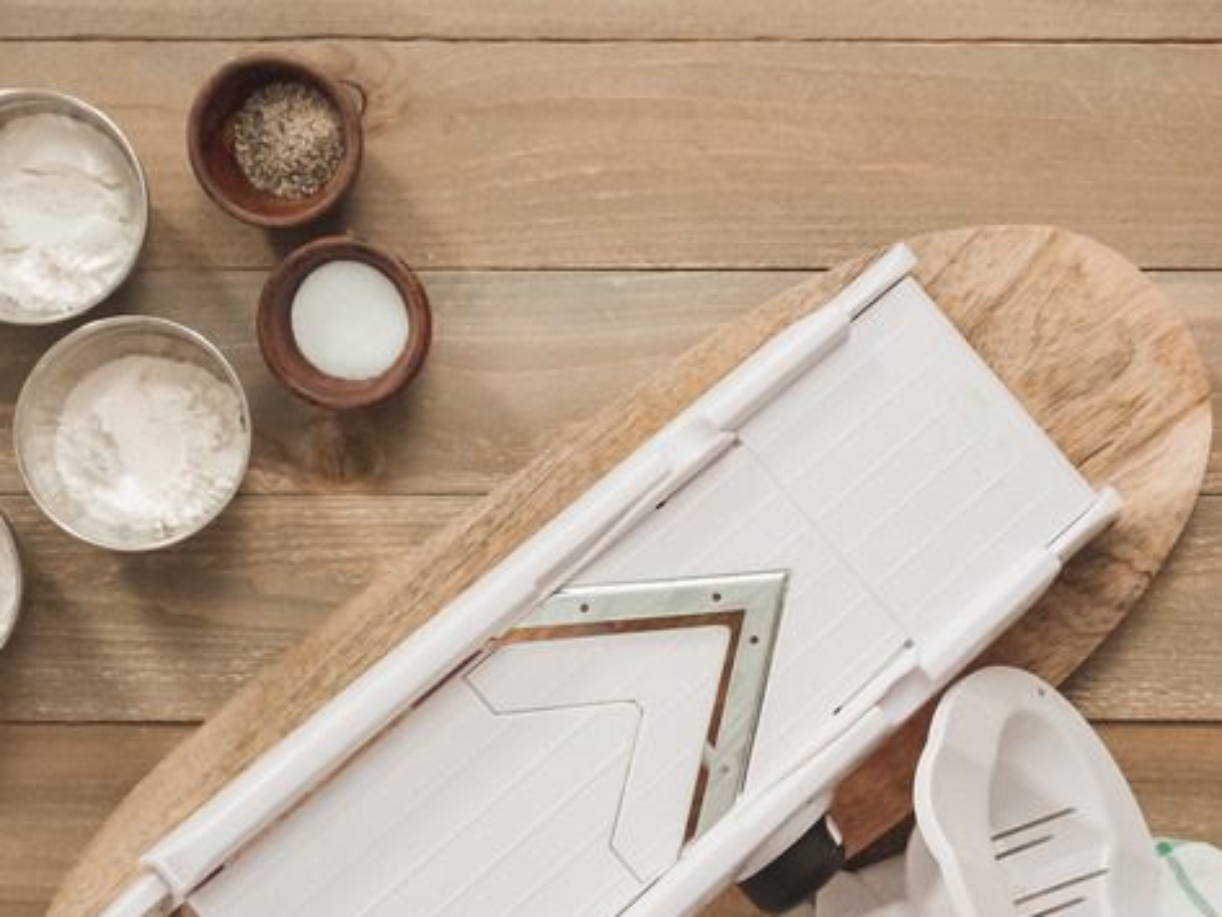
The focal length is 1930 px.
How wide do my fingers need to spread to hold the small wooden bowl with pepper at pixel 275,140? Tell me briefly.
7 cm or so.
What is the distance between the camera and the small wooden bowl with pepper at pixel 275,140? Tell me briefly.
About 72 cm.
